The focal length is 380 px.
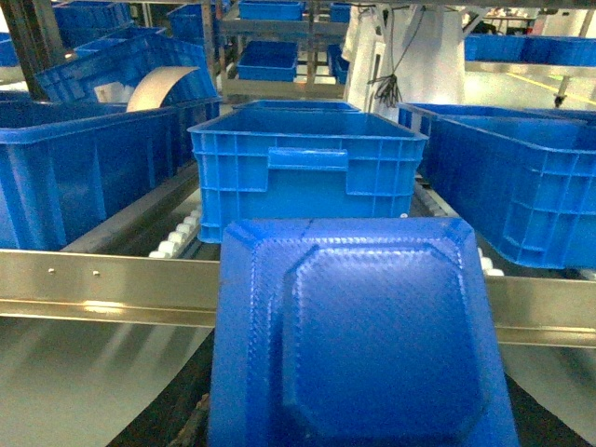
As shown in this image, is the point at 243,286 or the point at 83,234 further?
the point at 83,234

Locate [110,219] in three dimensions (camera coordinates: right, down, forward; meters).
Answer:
(-0.296, -0.021, 0.567)

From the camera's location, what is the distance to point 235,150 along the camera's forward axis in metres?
0.482

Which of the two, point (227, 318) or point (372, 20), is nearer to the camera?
point (227, 318)

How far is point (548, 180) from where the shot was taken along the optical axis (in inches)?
18.31

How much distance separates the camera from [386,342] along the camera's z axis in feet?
0.204

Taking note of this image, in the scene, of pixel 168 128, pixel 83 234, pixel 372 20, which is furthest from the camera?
pixel 372 20

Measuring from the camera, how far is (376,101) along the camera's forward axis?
1.503 metres

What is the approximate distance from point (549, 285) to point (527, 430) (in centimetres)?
47.1

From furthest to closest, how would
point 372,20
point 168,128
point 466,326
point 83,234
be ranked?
1. point 372,20
2. point 168,128
3. point 83,234
4. point 466,326

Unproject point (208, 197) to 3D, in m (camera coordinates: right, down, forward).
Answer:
(-0.134, -0.048, 0.515)

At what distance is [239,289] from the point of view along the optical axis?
6.5 cm

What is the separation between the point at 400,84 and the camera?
1.485 meters

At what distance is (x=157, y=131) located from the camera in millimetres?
779

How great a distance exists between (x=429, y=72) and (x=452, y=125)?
0.845 metres

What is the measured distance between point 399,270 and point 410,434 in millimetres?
26

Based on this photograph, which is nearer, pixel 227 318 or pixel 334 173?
pixel 227 318

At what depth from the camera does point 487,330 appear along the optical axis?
0.064 meters

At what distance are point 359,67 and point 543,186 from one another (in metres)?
1.293

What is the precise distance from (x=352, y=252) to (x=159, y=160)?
81.8 cm

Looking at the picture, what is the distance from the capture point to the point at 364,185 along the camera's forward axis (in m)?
0.507

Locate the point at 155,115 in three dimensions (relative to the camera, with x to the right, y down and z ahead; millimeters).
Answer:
(-300, -234, 745)

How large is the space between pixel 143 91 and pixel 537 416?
0.906 meters
